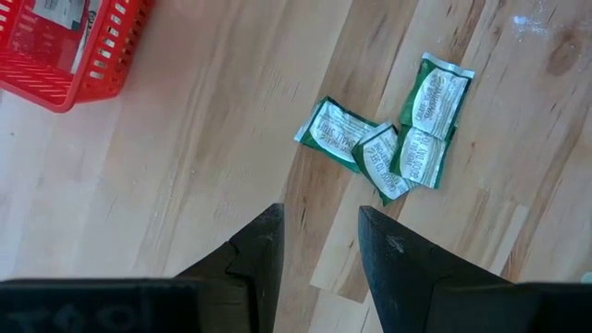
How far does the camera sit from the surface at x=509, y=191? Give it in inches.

Estimated at 8.5 in.

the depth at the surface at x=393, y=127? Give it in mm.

I'd estimate 212 mm.

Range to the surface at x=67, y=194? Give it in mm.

About 227 mm from the camera.

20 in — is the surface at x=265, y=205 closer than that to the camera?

Yes

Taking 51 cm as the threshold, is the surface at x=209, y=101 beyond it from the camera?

No

